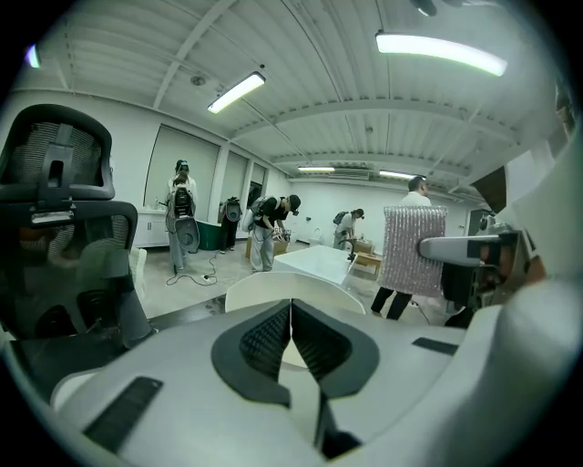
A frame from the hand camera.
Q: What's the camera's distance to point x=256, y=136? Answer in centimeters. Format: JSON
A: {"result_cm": 299.8}
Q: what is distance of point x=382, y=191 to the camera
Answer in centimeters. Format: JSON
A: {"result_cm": 388.5}
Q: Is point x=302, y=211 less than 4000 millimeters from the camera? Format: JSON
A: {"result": false}
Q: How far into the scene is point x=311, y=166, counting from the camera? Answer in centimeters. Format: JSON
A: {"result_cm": 394.4}
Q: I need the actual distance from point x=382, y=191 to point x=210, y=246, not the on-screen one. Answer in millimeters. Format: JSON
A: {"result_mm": 5121}
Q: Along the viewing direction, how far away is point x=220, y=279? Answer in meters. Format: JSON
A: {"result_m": 1.753}
